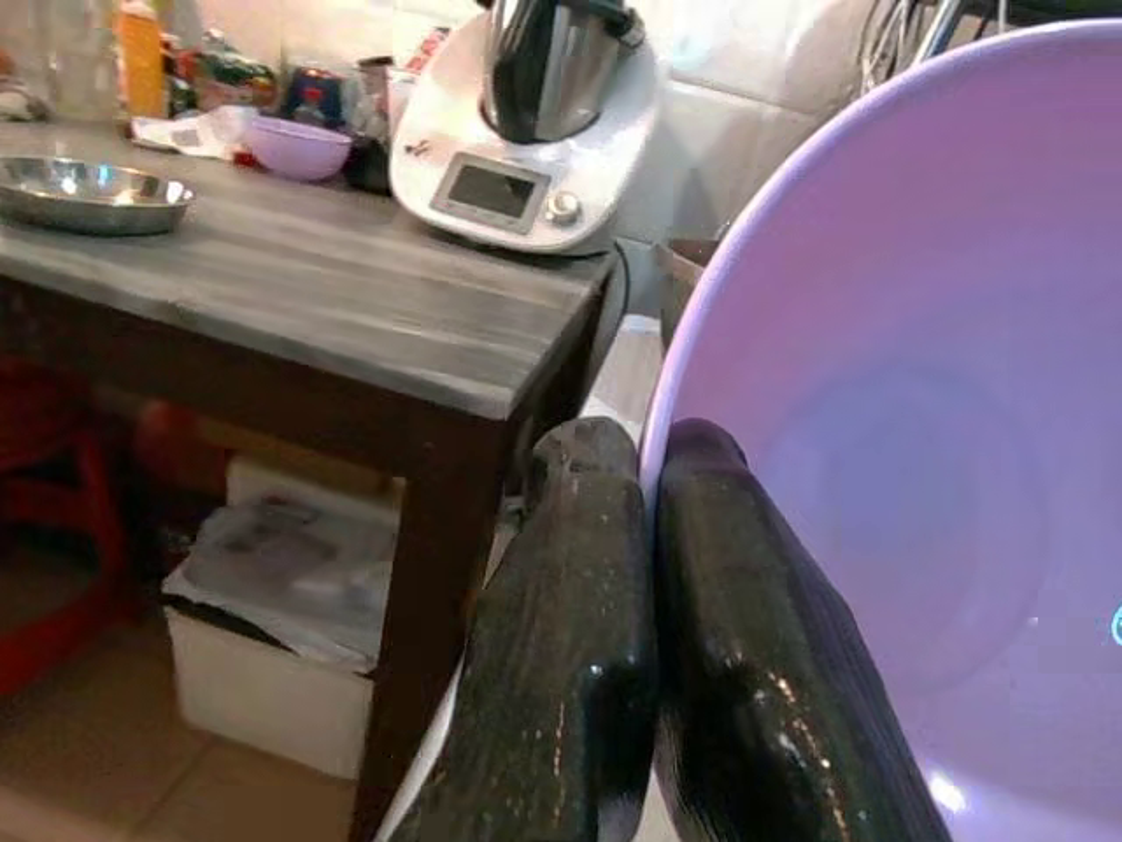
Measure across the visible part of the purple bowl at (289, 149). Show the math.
True size ≈ 12.5 cm
Edges: (247, 140), (344, 162)
Size in pixels = √((344 - 247)² + (162 - 140)²) = 99 px
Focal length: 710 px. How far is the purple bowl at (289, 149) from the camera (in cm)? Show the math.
Depth = focal length × true size / size in pixels = 710 × 12.5 / 99 = 89.6 cm
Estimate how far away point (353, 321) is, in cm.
50.4
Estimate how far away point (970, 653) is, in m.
0.134
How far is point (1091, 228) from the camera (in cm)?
11.2
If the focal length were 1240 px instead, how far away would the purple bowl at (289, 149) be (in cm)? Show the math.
Depth = focal length × true size / size in pixels = 1240 × 12.5 / 99 = 156.6 cm
